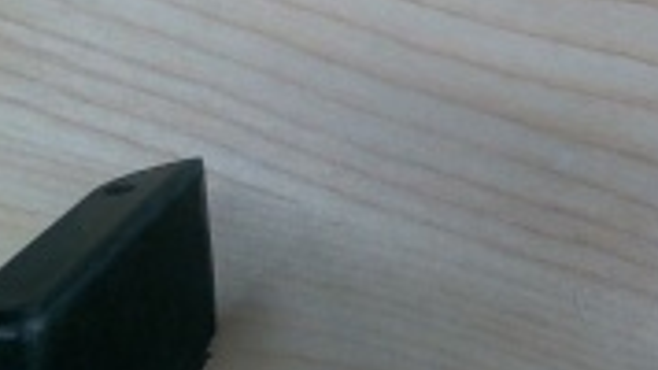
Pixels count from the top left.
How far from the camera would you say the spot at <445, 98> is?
about 11.6 cm
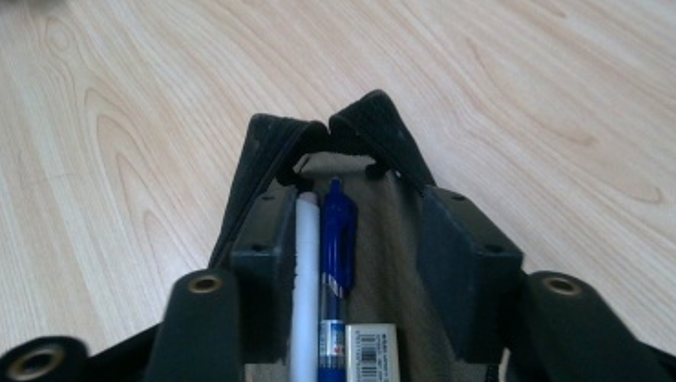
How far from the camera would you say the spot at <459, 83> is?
about 24.6 cm
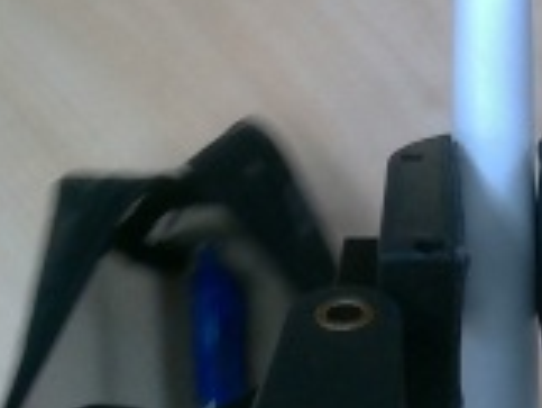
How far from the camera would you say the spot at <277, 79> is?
about 29.4 cm
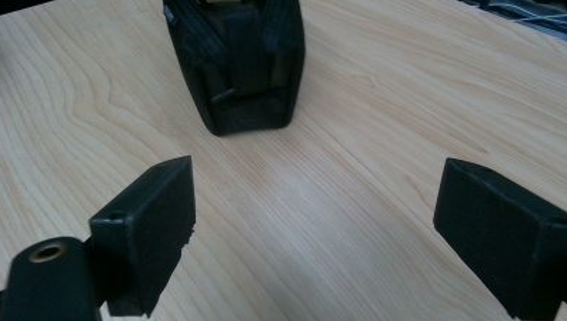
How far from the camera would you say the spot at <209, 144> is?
about 20.6 cm
